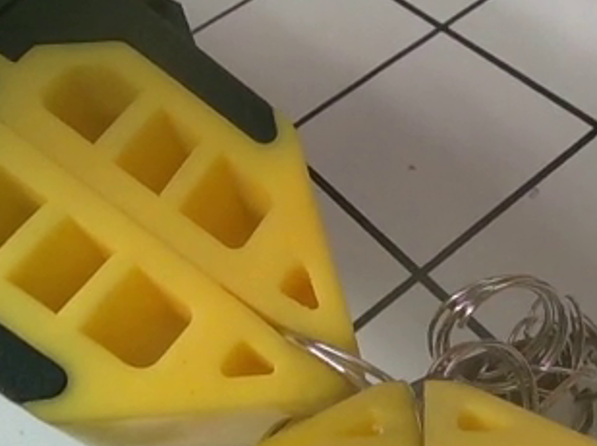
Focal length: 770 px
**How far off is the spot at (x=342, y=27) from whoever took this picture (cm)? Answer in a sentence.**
The spot at (x=342, y=27) lies at roughly 38.0 centimetres from the camera.

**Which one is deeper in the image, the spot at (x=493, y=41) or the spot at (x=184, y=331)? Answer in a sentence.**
Checking the spot at (x=184, y=331) against the spot at (x=493, y=41), the farther from the camera turns out to be the spot at (x=493, y=41).

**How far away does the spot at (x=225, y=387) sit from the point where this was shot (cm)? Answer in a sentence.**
The distance between the lens and the spot at (x=225, y=387) is 10.2 centimetres.

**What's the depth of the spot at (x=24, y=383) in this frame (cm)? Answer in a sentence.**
Along the camera's viewing axis, the spot at (x=24, y=383) is 9.9 centimetres out.

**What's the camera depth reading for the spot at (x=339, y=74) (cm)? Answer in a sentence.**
The spot at (x=339, y=74) has a depth from the camera of 35.9 centimetres.

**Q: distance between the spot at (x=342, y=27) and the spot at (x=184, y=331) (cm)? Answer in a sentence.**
Taking depth into account, the spot at (x=342, y=27) and the spot at (x=184, y=331) are 29.1 centimetres apart.

